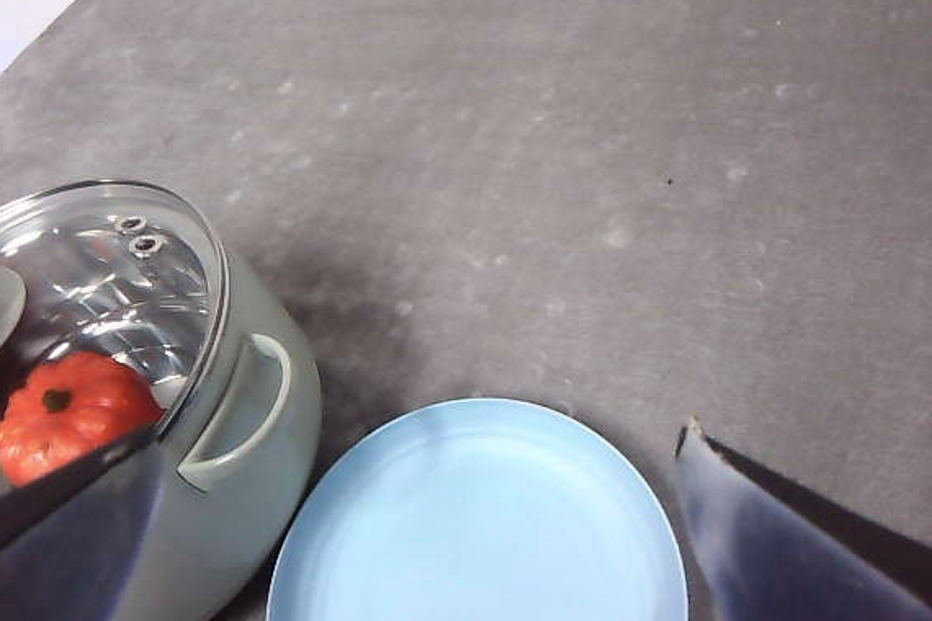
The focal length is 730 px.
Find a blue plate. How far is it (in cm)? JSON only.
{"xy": [486, 525], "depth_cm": 38.5}
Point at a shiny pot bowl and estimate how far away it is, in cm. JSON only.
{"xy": [131, 280], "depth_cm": 44.7}
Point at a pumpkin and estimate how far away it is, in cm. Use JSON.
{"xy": [84, 399], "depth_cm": 37.5}
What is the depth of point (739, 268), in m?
0.432
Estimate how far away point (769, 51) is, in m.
0.530
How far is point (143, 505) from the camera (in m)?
0.118
